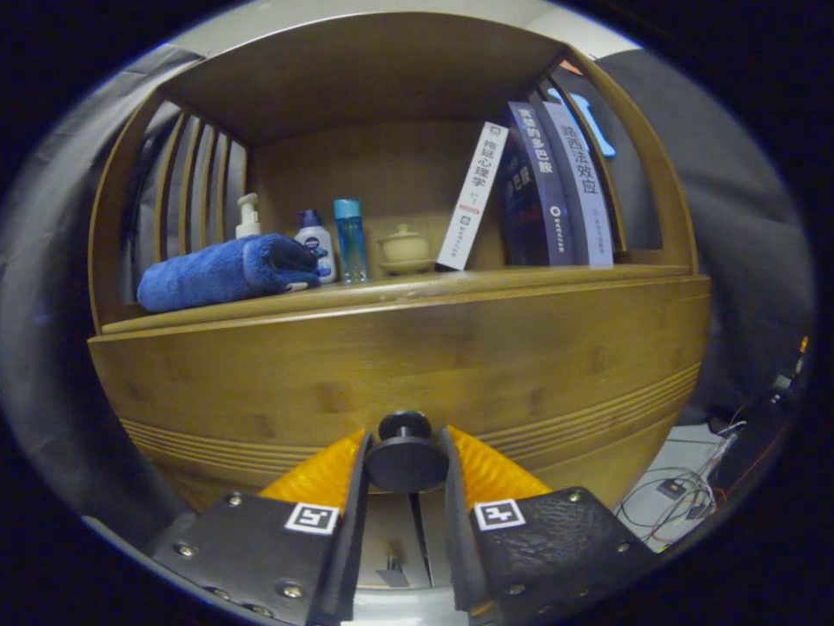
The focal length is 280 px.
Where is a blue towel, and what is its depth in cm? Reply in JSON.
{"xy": [255, 266], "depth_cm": 19.6}
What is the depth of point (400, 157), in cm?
44.0
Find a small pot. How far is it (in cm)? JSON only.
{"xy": [406, 246], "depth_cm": 37.4}
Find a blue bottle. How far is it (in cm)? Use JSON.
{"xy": [348, 209], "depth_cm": 37.6}
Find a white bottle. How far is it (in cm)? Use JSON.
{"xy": [314, 236], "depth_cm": 39.7}
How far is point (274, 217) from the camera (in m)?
0.449
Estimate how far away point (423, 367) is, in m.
0.140
